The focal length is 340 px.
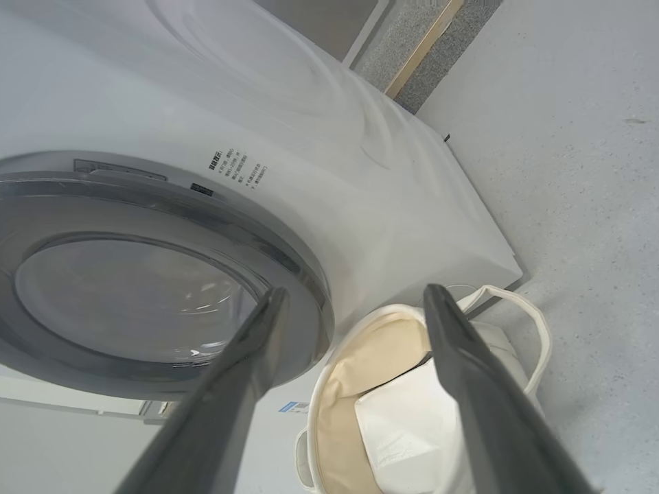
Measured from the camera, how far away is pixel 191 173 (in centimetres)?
32.3

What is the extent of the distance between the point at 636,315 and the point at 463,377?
455 mm

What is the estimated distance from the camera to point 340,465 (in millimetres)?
498

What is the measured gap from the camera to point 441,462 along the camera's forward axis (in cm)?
44.7

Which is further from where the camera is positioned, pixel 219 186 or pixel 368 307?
pixel 368 307

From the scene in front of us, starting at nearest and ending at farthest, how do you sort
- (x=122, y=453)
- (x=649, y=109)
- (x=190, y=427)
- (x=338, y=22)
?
(x=190, y=427)
(x=649, y=109)
(x=338, y=22)
(x=122, y=453)

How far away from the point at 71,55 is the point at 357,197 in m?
0.256

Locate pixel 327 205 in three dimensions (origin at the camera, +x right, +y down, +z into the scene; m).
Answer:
(-0.003, -0.044, 0.358)

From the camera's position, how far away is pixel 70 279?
18.61 inches

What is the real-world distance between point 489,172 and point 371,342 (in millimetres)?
410

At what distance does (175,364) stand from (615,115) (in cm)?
79.7

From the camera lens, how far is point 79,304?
19.85 inches

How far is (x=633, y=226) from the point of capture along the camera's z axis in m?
0.406

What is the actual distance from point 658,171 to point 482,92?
0.434 m

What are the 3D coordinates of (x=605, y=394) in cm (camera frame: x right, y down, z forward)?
(33.1, 17.8, 37.4)

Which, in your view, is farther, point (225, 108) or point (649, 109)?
point (649, 109)

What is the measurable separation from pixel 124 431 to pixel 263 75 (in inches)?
93.59

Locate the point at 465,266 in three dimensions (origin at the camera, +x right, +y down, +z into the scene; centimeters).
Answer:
(18.7, 2.7, 45.4)

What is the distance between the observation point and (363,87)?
0.639m

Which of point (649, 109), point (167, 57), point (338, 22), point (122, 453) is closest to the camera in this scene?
point (167, 57)

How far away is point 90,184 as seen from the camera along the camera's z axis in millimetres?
283

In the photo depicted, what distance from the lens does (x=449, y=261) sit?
44.2 centimetres
